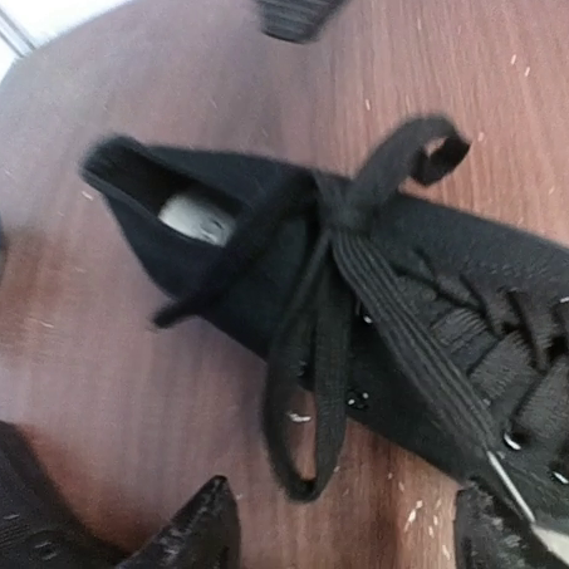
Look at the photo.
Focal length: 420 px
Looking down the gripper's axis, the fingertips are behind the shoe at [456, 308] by 4cm.
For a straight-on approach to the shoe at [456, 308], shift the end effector 3cm to the right and 3cm up.
